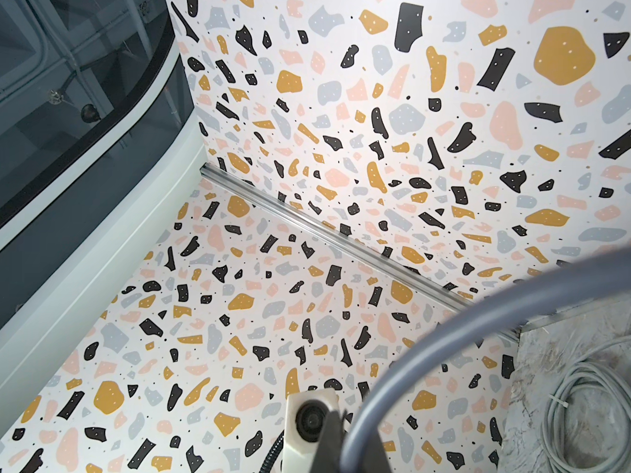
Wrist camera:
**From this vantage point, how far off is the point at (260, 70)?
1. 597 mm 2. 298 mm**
1.

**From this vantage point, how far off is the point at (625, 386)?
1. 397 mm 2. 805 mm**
1.

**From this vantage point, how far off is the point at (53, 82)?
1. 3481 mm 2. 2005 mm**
2.

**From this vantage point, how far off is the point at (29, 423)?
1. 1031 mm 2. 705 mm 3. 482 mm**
2.

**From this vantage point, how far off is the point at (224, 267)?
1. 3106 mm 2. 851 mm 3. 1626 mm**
2.

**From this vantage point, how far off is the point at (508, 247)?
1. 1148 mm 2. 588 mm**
2.

